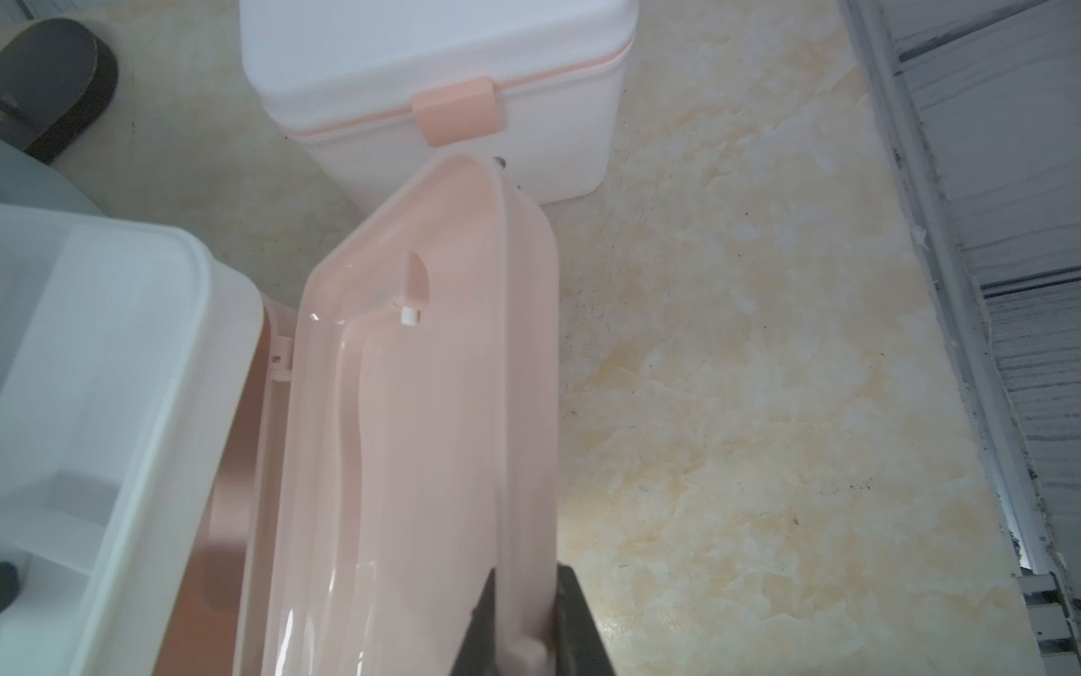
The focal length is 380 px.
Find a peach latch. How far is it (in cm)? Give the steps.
Pixel: (456, 111)
Edges: (417, 122), (497, 102)
Apparent size = sqrt((497 - 417)**2 + (122 - 102)**2) = 82 px
Actual size ~ 4.5 cm
Depth = focal length * actual size / apparent size = 380 * 4.5 / 82 = 20.9 cm
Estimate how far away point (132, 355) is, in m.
0.14
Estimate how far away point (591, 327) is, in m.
0.31
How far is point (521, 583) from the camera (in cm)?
7.4
